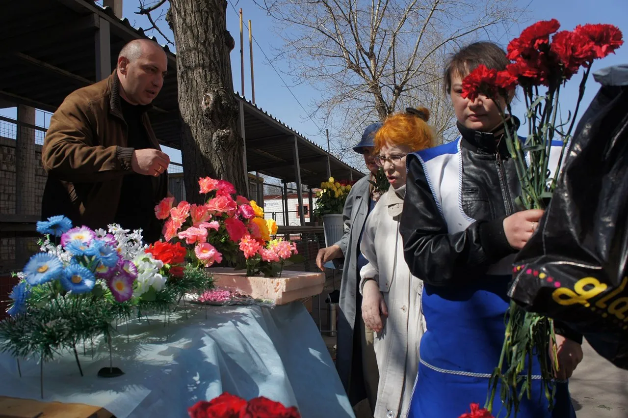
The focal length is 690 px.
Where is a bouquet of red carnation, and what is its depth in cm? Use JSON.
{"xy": [537, 163], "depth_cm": 139.9}
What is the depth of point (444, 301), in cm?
166.2
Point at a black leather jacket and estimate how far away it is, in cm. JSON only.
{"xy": [477, 203], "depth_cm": 163.7}
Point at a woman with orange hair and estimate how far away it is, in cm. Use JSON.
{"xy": [392, 268], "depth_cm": 231.2}
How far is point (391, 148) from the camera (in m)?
2.392
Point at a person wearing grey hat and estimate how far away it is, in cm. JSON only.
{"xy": [351, 298], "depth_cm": 271.0}
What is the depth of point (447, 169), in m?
1.695
